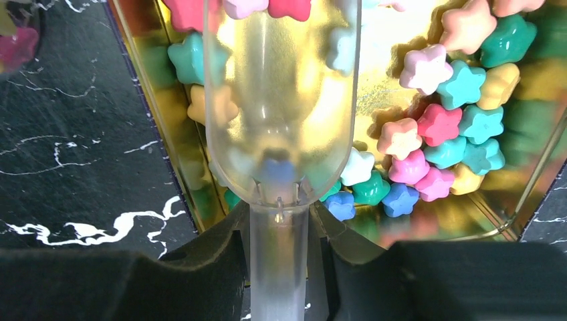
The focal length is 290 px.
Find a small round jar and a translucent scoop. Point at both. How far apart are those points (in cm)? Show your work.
Small round jar: at (20, 23), depth ≈ 11.8 cm
Translucent scoop: at (282, 61), depth ≈ 11.0 cm
Difference in the image plane ≈ 10.9 cm
Depth difference = 11.8 − 11.0 = 0.8 cm
Distance = √(difference in the image plane² + depth difference²) = √(10.9² + 0.8²) = 10.9 cm
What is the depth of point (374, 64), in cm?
14.8
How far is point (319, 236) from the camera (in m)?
0.088
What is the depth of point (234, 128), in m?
0.116
